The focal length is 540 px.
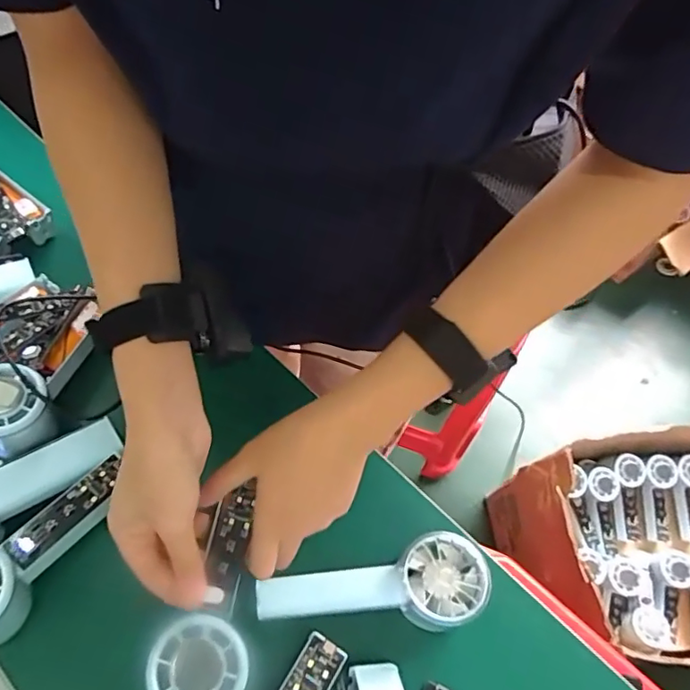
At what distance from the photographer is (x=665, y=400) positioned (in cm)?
172.9

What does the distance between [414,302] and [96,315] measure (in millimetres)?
261

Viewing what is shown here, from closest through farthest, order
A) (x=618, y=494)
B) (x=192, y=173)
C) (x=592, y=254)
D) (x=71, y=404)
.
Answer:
(x=592, y=254) → (x=192, y=173) → (x=71, y=404) → (x=618, y=494)

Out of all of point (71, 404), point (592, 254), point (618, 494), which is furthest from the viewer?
point (618, 494)

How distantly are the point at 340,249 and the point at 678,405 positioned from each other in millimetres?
1661

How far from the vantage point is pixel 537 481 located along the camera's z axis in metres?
0.989

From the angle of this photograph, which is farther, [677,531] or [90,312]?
[677,531]

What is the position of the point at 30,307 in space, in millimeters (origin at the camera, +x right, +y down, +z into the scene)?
(-255, -31, 419)

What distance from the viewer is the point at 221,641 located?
0.315 m

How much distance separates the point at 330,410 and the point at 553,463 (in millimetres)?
735

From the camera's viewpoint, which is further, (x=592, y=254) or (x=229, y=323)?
(x=229, y=323)

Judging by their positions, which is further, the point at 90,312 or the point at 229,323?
the point at 90,312

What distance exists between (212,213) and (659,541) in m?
0.983

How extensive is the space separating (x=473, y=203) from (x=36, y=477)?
36.4 cm

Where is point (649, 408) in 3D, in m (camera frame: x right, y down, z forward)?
(0.911, 0.199, 1.744)

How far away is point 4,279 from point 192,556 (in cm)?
30.2

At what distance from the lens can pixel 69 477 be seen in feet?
1.212

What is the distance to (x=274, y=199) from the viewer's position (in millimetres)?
365

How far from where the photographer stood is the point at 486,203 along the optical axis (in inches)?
15.60

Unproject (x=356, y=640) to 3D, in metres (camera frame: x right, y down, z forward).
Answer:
(0.007, 0.207, 0.373)

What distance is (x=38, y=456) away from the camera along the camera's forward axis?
0.374m

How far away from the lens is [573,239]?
0.307m

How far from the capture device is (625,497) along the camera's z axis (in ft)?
3.227
